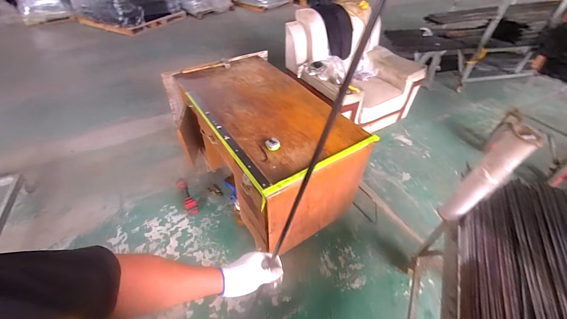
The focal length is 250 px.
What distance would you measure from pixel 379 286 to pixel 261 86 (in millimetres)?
1436

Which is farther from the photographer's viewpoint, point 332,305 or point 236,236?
point 236,236

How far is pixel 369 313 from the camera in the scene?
1399 millimetres

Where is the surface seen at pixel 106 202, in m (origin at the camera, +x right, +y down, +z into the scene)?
(-1.246, 0.305, 1.771)

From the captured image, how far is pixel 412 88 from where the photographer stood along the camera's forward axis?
8.088ft

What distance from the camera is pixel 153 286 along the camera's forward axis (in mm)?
446

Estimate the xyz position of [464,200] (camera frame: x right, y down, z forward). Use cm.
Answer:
(78.3, 18.0, 109.0)

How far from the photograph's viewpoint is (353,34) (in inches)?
94.42

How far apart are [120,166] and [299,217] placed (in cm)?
183.4

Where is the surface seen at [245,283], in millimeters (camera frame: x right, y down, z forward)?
(-83, 268, 543)

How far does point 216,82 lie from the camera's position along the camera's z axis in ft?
5.473

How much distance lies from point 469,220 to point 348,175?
563 mm

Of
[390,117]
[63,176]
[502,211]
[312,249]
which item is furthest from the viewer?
[390,117]

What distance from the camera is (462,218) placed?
1.147 metres

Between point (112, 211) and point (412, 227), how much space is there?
7.212 ft

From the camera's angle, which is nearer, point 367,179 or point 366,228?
point 366,228

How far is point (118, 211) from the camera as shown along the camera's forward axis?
1.768 meters

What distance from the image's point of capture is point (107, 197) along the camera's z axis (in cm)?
179.6

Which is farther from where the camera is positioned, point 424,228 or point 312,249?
point 424,228

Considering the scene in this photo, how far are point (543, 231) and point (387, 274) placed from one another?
30.88 inches

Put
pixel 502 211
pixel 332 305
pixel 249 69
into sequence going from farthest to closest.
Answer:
pixel 249 69 > pixel 332 305 > pixel 502 211

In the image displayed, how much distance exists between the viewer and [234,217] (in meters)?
1.815

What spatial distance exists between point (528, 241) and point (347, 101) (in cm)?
144.9
